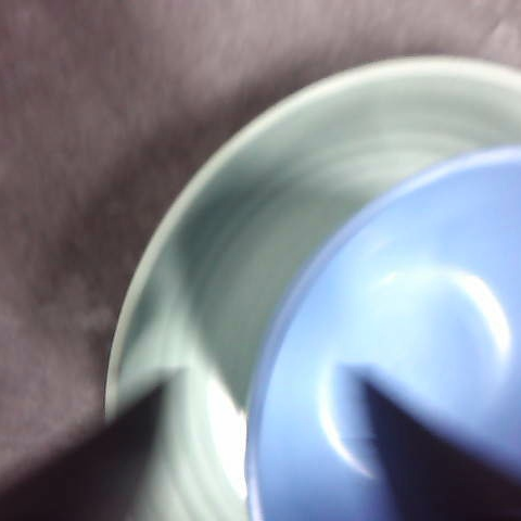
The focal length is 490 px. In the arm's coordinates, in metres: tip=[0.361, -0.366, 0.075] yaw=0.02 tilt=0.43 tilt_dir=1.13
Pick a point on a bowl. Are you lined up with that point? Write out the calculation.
Bowl: at (453, 327)
Going straight down, the gripper lands at: (245, 354)
Gap right in the image ≈ 0.075 m
Gap up in the image ≈ 0.006 m
Image right, in the arm's axes = (cos(yaw), sin(yaw)) = (cos(0.02), sin(0.02)) = (1.000, 0.020)
Image up, in the arm's axes = (-sin(yaw), cos(yaw)) = (-0.020, 1.000)
Move = gap right × image right + gap up × image up = 0.075 × (1.000, 0.020) + 0.006 × (-0.020, 1.000) = (0.075, 0.007) m
Goal = tip + move = (0.361, -0.366) + (0.075, 0.007) = (0.436, -0.359) m
Distance to move = √(0.075² + 0.007²) = 0.075 m
Lined up (within 0.02 m)? 0.075 ≥ 0.02, so no
